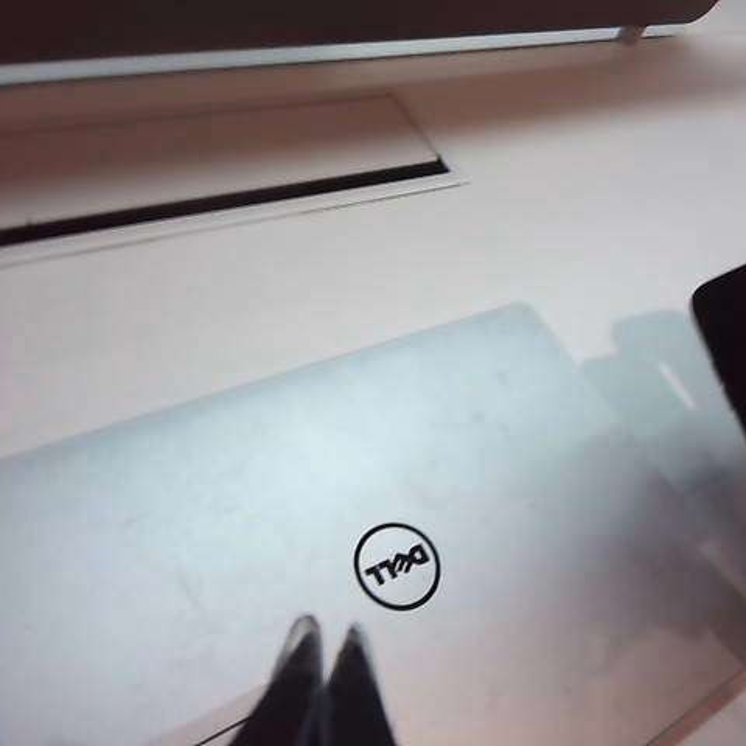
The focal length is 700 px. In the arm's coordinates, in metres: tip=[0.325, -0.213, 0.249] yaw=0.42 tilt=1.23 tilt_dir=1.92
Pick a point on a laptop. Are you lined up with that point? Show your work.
Laptop: at (435, 488)
Going straight down, the gripper lands: below the picture
Offset right in the picture ~ 0.065 m
Offset up in the picture ~ 0.151 m
Picture right, in the arm's axes = (cos(yaw), sin(yaw)) = (cos(0.42), sin(0.42)) = (0.913, 0.408)
Picture up, in the arm's axes = (-sin(yaw), cos(yaw)) = (-0.408, 0.913)
Move = offset right * picture right + offset up * picture up = 0.065 * (0.913, 0.408) + 0.151 * (-0.408, 0.913) = (-0.002, 0.164) m
New position = tip + move = (0.325, -0.213) + (-0.002, 0.164) = (0.323, -0.049) m
Length of the move = sqrt((-0.002)**2 + 0.164**2) = 0.164 m
Lined up (within 0.02 m)? 0.164 >= 0.02, so no
